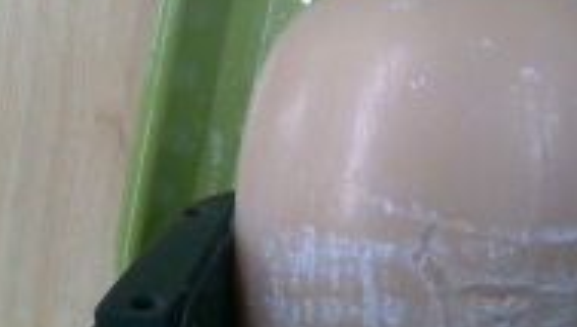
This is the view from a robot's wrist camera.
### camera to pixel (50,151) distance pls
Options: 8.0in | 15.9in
8.0in

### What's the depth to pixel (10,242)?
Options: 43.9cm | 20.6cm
20.6cm

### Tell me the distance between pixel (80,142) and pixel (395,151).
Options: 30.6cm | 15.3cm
15.3cm

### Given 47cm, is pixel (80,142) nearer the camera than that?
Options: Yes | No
Yes

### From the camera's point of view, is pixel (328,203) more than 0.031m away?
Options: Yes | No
Yes

